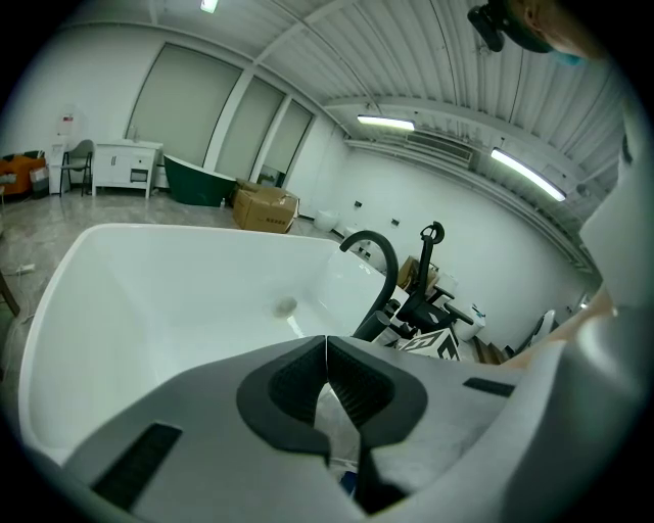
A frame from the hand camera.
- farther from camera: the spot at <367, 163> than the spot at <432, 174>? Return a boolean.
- True
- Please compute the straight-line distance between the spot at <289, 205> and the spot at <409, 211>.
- 2.62 meters
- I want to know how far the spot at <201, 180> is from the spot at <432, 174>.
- 4.46 meters
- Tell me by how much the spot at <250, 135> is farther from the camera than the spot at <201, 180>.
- 0.58 meters
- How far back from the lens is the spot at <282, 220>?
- 2.35 meters
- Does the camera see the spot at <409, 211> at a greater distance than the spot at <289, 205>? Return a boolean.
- True
